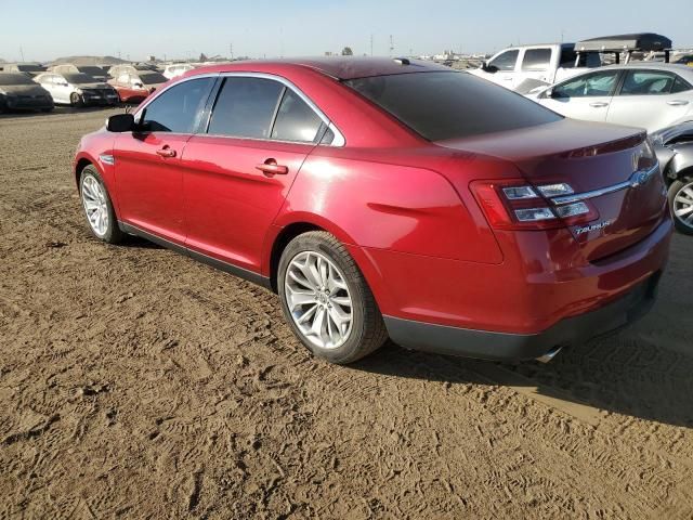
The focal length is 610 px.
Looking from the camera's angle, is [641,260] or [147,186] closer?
[641,260]

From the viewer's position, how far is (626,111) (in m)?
8.96

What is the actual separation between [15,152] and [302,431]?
1179 centimetres

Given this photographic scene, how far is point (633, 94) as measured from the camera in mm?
9016

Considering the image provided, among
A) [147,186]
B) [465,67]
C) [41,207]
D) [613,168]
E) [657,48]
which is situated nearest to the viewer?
[613,168]

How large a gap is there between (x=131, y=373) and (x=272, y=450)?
106 cm

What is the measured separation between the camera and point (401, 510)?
2.24 m

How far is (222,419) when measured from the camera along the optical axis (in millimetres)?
2799

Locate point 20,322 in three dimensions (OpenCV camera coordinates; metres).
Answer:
(-2.08, 0.40, 3.88)

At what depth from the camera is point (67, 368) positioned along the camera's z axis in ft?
10.7

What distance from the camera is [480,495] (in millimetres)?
2297

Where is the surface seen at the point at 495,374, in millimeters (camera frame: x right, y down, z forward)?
(772, 592, 3162)

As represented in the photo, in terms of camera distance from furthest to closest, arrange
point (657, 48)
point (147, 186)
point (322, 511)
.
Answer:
point (657, 48)
point (147, 186)
point (322, 511)

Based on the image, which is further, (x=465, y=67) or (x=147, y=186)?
(x=465, y=67)

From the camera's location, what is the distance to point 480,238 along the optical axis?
248 cm

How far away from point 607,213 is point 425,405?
1.19m

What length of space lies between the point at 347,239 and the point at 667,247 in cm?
162

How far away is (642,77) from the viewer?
355 inches

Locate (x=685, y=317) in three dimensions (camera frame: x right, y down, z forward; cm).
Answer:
(208, 35, 373)

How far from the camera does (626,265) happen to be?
8.83 ft

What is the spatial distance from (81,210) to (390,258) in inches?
207

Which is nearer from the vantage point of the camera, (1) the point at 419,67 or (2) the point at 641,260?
(2) the point at 641,260

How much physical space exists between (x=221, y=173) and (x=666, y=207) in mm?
2483
